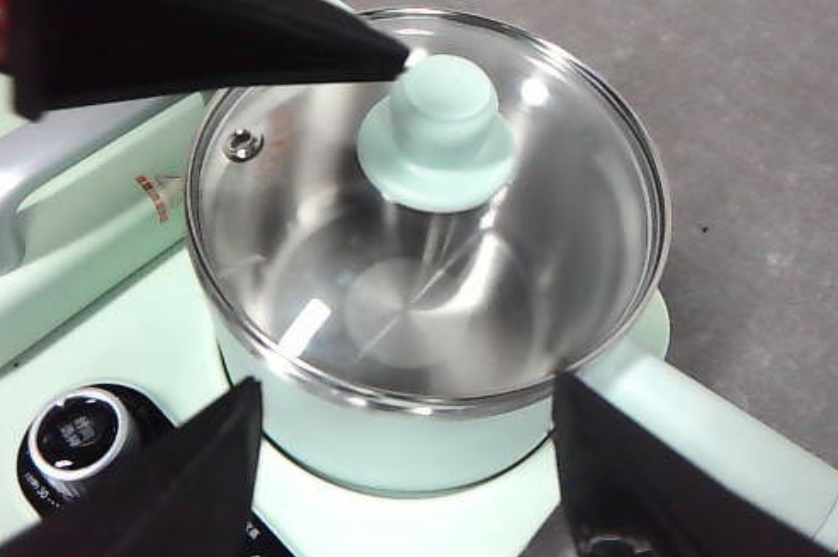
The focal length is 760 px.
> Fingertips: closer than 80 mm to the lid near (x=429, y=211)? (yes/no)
No
